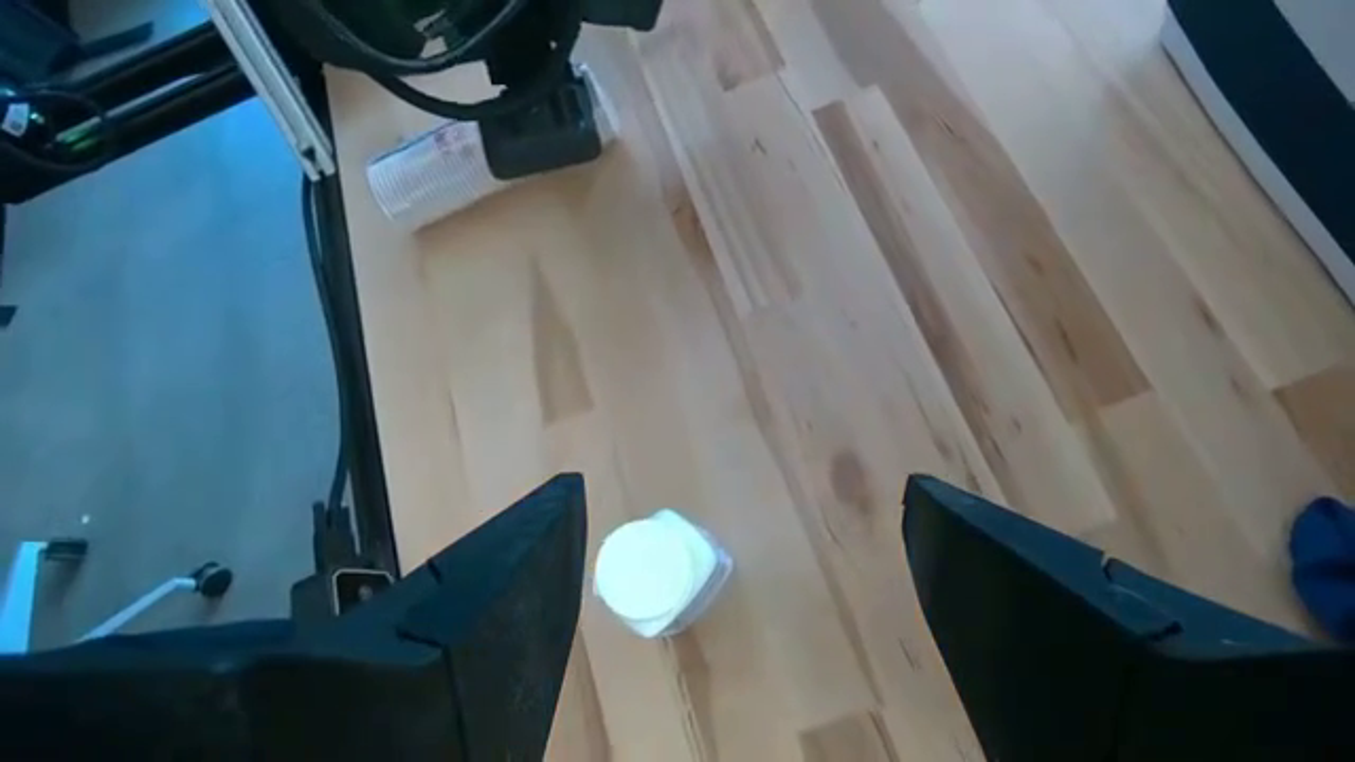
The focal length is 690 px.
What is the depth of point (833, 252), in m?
0.393
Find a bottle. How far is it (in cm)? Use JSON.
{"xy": [661, 572], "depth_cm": 27.7}
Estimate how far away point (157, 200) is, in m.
1.792
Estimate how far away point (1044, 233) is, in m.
0.370
